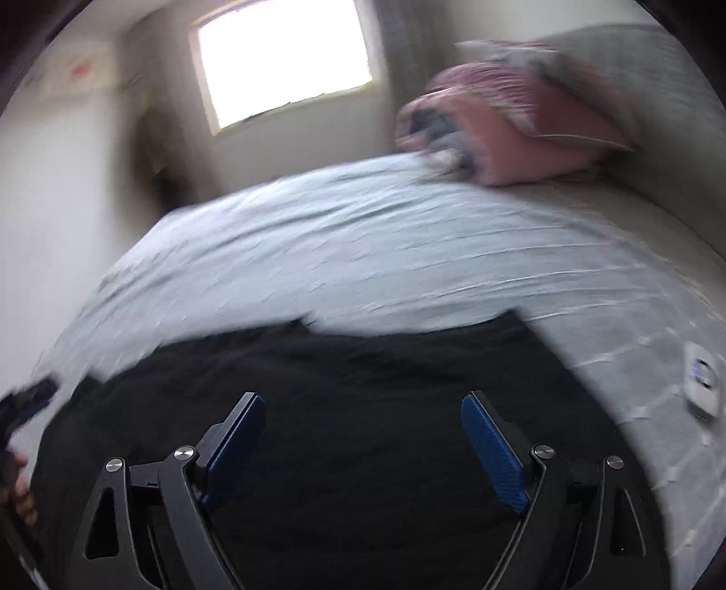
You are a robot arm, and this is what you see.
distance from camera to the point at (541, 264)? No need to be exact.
around 34 cm
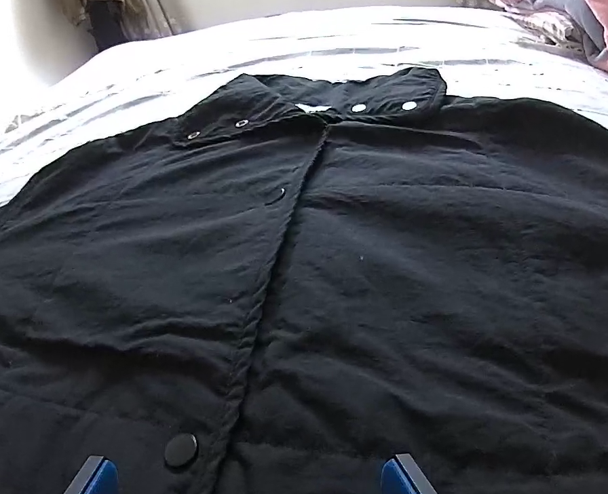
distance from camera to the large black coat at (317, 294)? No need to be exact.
around 19 cm
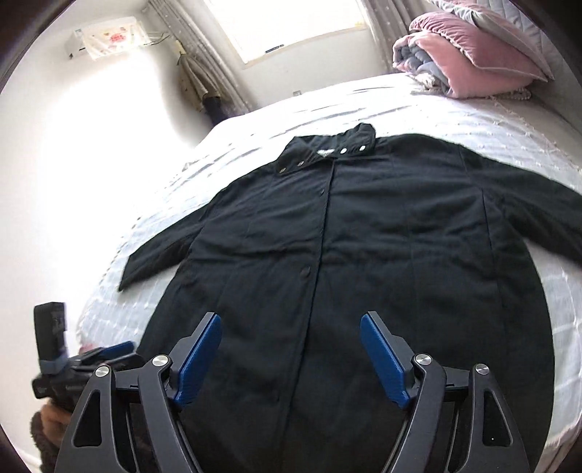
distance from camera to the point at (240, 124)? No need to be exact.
around 120 cm
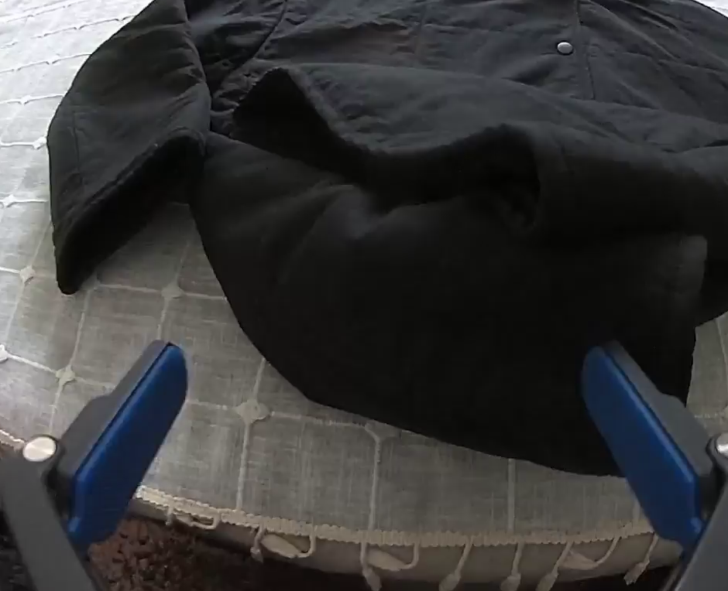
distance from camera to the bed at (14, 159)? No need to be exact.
around 36 cm
